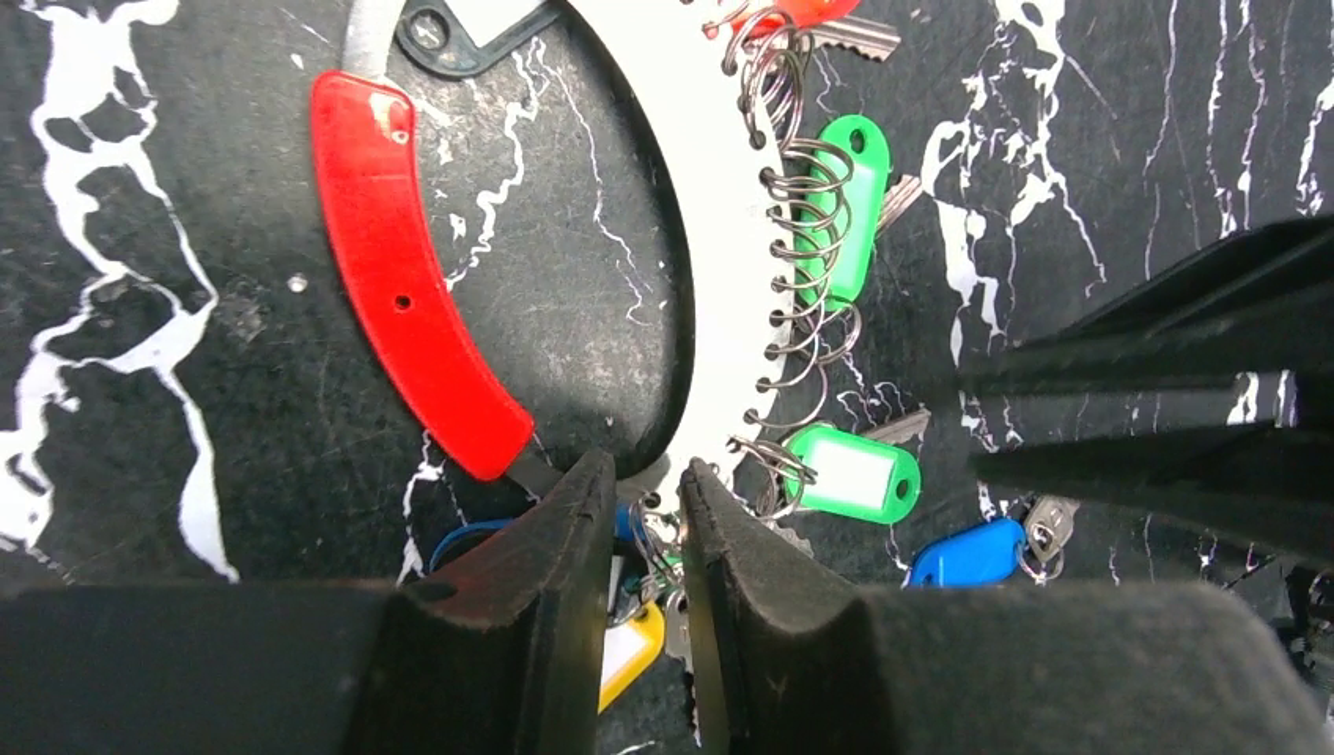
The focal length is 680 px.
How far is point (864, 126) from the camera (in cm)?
16.6
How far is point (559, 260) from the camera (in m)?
0.146
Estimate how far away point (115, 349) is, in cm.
11.6
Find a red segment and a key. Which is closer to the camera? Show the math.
Red segment: at (469, 412), depth ≈ 13.7 cm
Key: at (859, 35), depth ≈ 16.5 cm
Depths: 13.7 < 16.5
Closer to the camera: red segment
